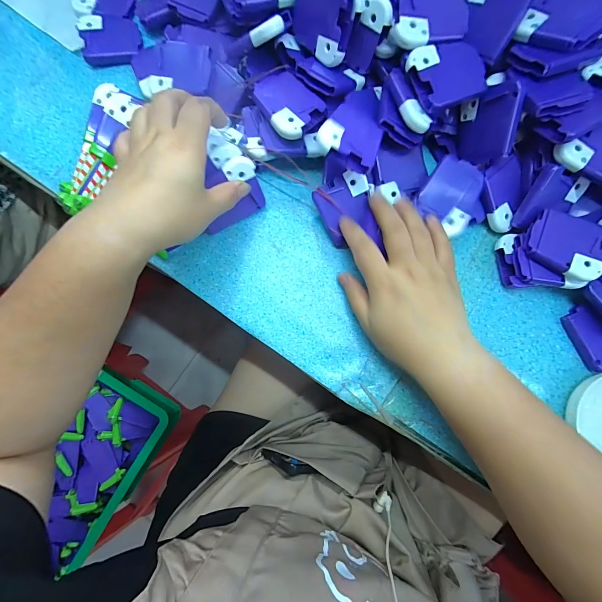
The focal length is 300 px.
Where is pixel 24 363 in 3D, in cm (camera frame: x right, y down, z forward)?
(-17.1, 3.9, 18.5)

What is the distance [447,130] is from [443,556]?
1.501 feet

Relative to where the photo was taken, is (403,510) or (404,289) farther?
(403,510)

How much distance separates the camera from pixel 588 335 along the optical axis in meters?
0.276

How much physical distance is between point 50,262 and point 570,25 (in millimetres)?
411

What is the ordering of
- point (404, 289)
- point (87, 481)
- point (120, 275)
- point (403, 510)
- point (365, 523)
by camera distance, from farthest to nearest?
point (87, 481) → point (403, 510) → point (365, 523) → point (404, 289) → point (120, 275)

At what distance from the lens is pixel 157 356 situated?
97.2 centimetres

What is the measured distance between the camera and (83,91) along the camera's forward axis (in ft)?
1.050

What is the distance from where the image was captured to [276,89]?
10.76 inches

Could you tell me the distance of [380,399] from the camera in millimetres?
276

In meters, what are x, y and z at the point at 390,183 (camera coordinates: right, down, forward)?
(0.087, -0.115, 0.293)

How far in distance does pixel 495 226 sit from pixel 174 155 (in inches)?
11.36

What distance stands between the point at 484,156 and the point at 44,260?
354 millimetres

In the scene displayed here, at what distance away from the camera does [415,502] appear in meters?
0.373

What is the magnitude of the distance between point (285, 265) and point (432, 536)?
1.201ft

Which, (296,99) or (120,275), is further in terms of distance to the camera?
(296,99)

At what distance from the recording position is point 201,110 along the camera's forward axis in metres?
0.220

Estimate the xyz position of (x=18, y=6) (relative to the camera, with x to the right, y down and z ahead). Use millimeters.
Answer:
(-309, -323, 327)

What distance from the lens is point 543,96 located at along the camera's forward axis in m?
0.239

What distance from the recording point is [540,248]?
26.3 centimetres

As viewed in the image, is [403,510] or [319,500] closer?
[319,500]

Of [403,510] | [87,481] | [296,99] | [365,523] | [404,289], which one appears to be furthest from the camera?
[87,481]

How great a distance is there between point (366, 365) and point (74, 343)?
23.5 centimetres
